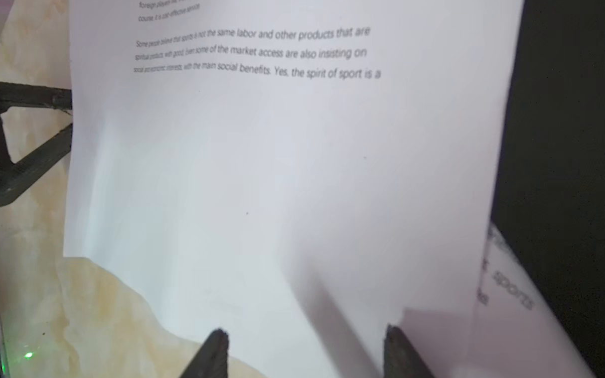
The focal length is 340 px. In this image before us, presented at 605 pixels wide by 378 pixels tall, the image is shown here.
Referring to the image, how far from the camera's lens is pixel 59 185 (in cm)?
22.0

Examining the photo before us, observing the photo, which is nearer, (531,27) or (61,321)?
(531,27)

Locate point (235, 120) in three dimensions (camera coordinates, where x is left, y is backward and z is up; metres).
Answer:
(0.027, -0.131, 0.026)

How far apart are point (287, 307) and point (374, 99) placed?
0.071 m

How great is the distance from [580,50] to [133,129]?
177 mm

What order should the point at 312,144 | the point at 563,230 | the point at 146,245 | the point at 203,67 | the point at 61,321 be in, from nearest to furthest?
the point at 563,230 → the point at 312,144 → the point at 203,67 → the point at 146,245 → the point at 61,321

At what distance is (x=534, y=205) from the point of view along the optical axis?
0.079 meters

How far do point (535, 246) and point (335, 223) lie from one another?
0.052 meters

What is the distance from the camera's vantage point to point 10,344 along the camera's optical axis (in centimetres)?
25.7

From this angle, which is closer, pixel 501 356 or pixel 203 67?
pixel 501 356

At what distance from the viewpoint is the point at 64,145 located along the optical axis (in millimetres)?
181

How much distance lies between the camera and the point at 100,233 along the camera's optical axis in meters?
0.189

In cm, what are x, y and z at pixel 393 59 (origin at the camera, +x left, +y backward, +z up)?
(-2.7, -9.6, 3.6)

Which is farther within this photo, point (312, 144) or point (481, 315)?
point (312, 144)

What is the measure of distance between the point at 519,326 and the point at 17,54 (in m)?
0.368

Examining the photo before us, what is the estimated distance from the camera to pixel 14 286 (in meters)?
0.257

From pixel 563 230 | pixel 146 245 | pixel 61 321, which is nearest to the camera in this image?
pixel 563 230

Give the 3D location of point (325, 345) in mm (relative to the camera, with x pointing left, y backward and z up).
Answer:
(-7, -112, -46)

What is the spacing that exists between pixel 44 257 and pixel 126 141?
4.68 inches

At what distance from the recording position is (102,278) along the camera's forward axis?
0.188 meters

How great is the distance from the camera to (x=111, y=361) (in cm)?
18.2

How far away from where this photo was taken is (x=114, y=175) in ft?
0.592

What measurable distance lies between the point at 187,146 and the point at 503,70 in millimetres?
120
